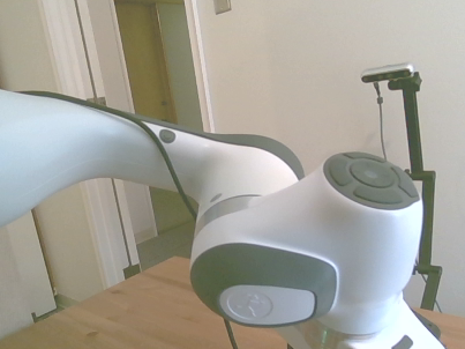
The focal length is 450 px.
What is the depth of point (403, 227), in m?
0.305
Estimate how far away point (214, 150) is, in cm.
40.6
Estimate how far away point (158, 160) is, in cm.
39.9
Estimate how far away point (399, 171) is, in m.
0.323
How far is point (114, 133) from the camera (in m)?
0.376
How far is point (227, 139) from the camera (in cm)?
41.8
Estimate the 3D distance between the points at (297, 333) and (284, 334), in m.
0.027
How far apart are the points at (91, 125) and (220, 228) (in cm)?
13.5
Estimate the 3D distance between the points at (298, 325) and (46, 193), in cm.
27.6
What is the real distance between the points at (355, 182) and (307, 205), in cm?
3.6
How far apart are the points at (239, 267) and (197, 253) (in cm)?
3.7
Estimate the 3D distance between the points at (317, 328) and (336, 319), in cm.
2.7
